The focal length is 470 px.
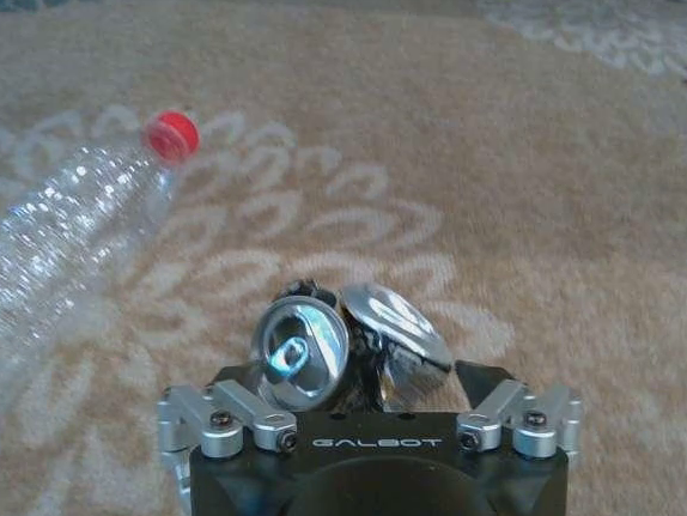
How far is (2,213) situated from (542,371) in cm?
33.9

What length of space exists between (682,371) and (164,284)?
294 mm

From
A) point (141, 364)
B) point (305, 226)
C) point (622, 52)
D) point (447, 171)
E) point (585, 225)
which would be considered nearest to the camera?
point (141, 364)

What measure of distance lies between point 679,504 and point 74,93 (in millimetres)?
494

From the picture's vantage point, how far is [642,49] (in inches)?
22.14

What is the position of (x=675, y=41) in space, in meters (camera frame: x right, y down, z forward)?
(0.414, -0.271, 0.589)

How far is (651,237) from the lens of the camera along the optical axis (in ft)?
1.089

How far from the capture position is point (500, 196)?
34.9 cm

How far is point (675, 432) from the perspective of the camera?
0.232 m

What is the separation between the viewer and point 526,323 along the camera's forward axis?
0.888 feet

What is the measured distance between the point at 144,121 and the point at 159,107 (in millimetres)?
24

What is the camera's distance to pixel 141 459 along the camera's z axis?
0.664 ft

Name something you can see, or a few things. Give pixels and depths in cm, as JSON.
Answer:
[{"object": "crushed silver can", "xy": [344, 346], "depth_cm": 19.5}]

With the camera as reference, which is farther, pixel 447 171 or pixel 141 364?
pixel 447 171

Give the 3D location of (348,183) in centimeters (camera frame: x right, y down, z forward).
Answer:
(0.4, -5.4, 34.5)

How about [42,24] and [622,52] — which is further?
[622,52]

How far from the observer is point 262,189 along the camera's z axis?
0.332 m

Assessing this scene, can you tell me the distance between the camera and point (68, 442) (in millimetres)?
204
